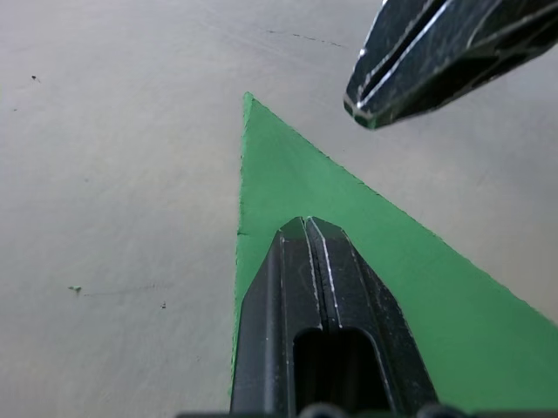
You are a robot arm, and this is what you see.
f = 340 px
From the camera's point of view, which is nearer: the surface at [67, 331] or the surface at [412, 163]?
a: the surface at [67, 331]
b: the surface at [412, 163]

a

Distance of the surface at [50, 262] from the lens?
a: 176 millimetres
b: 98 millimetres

b

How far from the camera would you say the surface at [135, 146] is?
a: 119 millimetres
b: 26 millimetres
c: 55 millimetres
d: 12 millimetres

a

